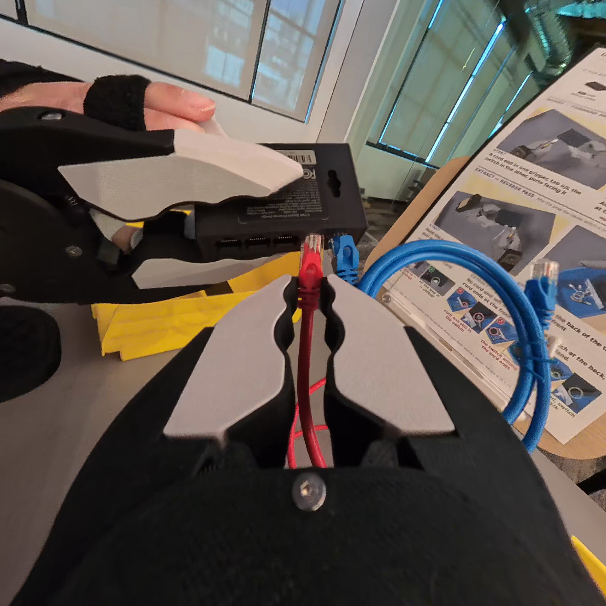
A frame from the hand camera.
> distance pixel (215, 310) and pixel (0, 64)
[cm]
26.8 centimetres
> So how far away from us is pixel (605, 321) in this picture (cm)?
28.0 centimetres
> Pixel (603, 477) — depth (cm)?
70.6 centimetres
